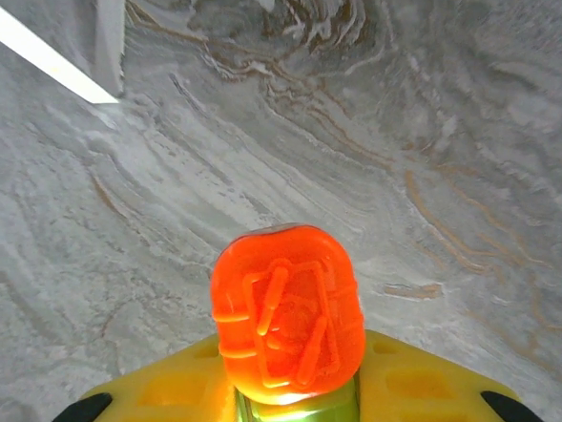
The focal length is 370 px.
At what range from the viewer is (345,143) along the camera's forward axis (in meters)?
0.16

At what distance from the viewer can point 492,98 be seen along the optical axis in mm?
156

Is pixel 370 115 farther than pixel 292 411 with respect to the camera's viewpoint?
Yes

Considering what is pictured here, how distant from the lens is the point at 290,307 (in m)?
0.06

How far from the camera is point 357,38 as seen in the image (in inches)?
6.33

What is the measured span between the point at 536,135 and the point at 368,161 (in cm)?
7.3

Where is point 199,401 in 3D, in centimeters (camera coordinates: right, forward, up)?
(-1.4, 6.3, -3.2)

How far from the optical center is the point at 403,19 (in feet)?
0.53

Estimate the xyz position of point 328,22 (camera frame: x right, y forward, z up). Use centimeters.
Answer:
(2.1, 16.2, 8.3)

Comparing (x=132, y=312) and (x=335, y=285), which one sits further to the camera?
(x=132, y=312)

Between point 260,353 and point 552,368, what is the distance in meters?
0.15

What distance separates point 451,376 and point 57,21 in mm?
201

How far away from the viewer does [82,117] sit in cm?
16.4

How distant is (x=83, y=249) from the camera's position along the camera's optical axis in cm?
16.1

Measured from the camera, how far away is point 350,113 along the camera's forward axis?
0.16 m

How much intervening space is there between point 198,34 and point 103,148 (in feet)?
0.21
